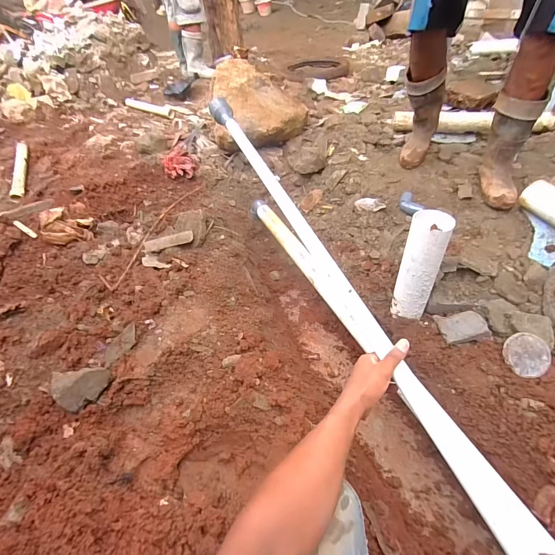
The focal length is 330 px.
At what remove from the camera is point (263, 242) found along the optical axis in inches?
55.77

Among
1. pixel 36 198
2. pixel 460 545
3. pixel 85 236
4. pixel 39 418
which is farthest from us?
pixel 36 198

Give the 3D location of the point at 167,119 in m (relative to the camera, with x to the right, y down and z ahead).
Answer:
(-0.672, -0.965, 2.010)

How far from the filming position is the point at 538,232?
100.1 cm

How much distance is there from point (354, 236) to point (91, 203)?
1.11 m

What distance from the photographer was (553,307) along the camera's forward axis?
0.86 m

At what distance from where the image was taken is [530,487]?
65.6 cm

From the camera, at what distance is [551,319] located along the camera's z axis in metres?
0.85

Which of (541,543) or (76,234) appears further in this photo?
(76,234)

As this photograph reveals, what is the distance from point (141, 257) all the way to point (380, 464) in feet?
3.01

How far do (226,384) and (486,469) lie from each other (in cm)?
57.0

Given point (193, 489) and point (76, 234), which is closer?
point (193, 489)

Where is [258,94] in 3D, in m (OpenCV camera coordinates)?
(-0.089, -0.875, 1.580)

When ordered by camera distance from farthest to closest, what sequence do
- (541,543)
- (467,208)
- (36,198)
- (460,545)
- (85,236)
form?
1. (36,198)
2. (85,236)
3. (467,208)
4. (460,545)
5. (541,543)

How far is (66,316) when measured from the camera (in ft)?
3.28

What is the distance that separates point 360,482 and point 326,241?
2.535ft

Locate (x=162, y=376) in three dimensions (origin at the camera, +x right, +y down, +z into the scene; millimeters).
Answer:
(-284, 246, 816)

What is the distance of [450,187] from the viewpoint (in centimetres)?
117.6

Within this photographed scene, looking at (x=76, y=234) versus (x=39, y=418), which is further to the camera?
(x=76, y=234)

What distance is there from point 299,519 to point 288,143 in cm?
170.2

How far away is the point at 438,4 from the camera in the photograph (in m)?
0.90

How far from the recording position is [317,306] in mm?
1221

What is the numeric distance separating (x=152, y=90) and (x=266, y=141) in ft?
4.40
